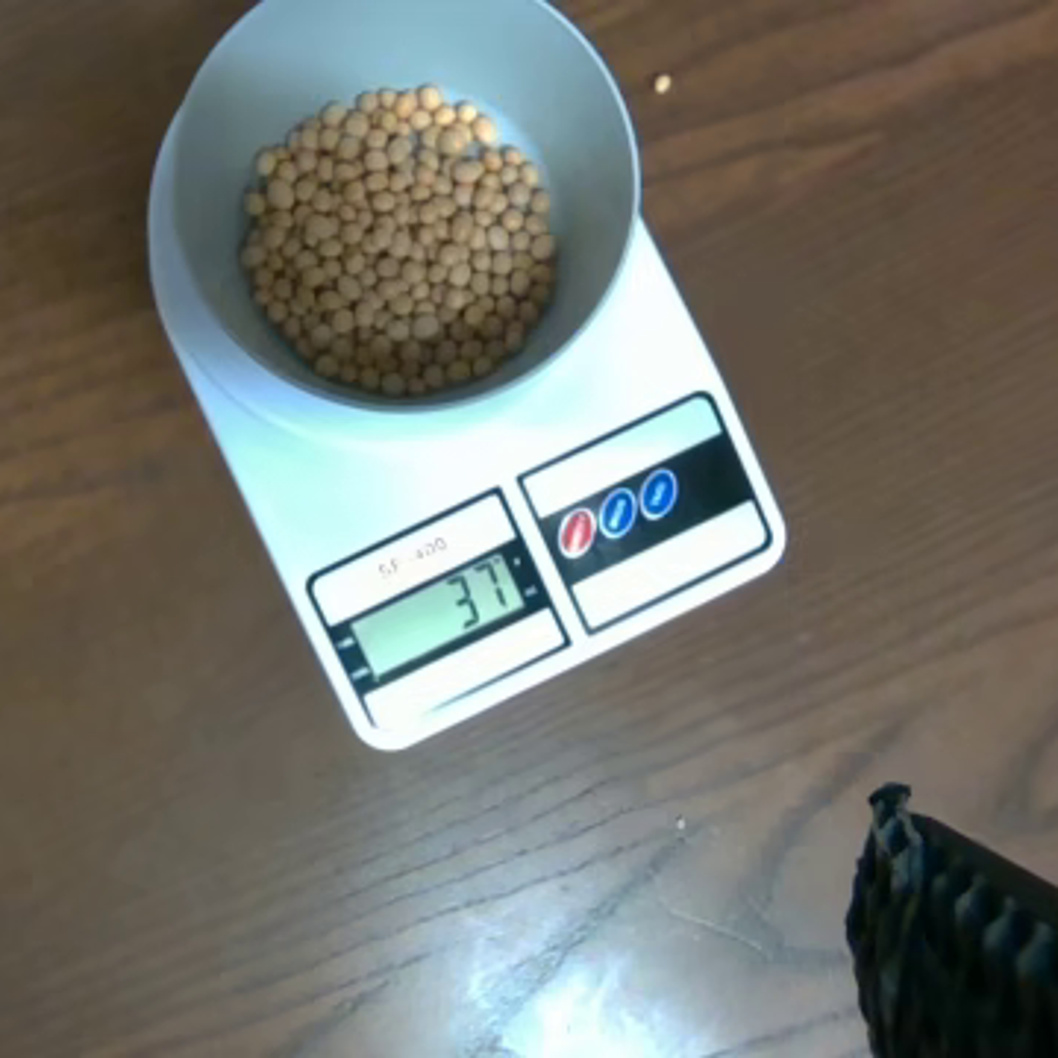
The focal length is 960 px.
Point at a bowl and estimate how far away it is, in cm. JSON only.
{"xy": [307, 54], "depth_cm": 26.2}
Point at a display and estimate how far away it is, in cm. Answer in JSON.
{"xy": [451, 606], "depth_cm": 29.9}
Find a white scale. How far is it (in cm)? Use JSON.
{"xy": [498, 530], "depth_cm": 29.9}
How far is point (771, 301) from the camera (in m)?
0.327
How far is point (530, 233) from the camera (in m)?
0.280
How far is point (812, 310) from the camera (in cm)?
32.7
